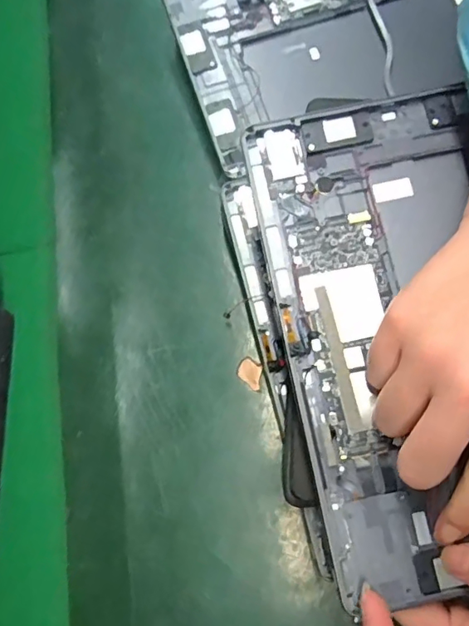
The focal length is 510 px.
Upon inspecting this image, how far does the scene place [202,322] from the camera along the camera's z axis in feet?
1.14

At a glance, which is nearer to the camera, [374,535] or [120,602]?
[374,535]

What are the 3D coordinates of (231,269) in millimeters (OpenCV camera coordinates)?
(-1, -24, 351)

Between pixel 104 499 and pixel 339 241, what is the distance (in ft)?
0.68

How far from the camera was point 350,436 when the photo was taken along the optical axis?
237 millimetres

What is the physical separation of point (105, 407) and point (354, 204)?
0.638ft

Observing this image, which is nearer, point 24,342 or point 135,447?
point 135,447

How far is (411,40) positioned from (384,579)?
1.133ft

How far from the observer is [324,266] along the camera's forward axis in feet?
0.89

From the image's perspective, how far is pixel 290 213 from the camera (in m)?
0.28

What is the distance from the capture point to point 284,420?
29.1cm

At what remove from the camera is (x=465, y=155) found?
0.931ft

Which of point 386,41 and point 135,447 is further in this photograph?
point 386,41

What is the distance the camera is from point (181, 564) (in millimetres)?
292

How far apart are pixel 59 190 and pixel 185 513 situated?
0.24 m

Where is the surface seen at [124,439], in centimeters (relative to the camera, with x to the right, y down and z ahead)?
(-6.9, 8.4, 32.1)

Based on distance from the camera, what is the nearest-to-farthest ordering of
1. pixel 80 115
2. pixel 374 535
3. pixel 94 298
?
pixel 374 535 → pixel 94 298 → pixel 80 115

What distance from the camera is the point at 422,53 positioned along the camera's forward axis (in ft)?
1.21

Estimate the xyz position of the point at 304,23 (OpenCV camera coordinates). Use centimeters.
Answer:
(5.1, -19.5, 38.9)

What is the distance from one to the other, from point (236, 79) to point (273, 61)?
29mm

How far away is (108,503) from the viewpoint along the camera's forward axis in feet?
1.01

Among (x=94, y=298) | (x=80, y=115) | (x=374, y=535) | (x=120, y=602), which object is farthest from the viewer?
(x=80, y=115)

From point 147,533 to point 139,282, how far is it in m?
0.17
